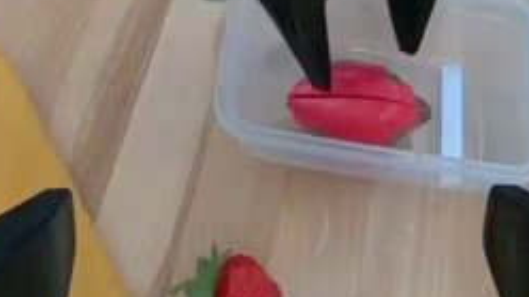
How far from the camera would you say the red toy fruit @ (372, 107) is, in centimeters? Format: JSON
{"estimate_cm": 35}
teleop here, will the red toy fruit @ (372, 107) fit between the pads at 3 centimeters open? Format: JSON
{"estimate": false}
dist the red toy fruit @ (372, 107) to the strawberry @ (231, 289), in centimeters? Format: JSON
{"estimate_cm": 12}
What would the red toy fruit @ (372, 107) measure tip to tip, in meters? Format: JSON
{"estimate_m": 0.07}
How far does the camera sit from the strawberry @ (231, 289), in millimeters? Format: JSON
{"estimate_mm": 319}
